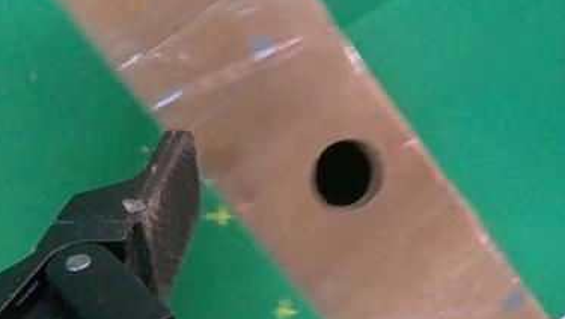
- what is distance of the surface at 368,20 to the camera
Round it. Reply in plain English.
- Close to 16 in.
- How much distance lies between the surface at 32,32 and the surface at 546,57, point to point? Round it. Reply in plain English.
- My estimate is 13 in.
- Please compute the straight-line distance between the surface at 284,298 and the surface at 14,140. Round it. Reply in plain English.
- It comes to 8 in.
